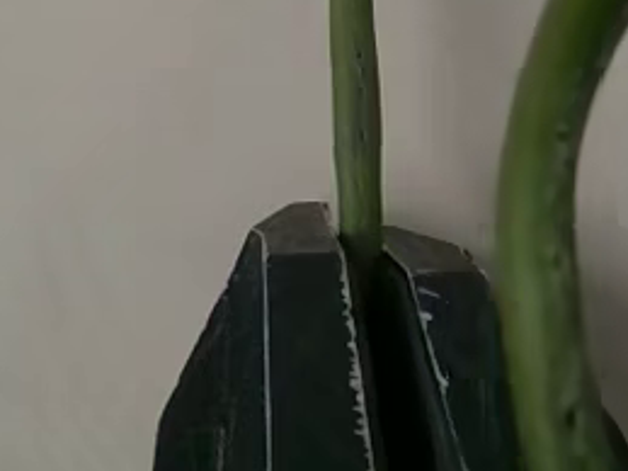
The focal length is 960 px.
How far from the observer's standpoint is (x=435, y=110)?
108 mm

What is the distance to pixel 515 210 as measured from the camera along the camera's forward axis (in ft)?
0.203

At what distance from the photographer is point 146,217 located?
0.127m

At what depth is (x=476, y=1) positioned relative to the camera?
106 mm

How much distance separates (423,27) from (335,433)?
0.060m

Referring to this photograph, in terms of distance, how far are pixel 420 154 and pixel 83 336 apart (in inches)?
2.20

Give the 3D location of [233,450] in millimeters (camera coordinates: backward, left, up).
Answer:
(-64, 5, -14)

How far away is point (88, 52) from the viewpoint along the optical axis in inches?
5.14

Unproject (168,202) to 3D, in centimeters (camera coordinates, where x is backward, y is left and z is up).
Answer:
(-12.5, 1.9, 0.5)

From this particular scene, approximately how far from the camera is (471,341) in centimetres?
6.9

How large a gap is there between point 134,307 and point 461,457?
0.248 ft

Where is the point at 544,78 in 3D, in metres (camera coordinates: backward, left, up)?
(-0.060, -0.014, 0.010)

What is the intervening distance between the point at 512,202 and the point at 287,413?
0.020 m

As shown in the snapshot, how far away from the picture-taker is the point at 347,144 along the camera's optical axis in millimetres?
105

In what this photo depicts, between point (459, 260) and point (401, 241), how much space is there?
0.41 inches

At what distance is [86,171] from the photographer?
0.132 meters

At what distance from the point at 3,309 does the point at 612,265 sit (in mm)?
86

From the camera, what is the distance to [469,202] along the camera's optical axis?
10.7 cm
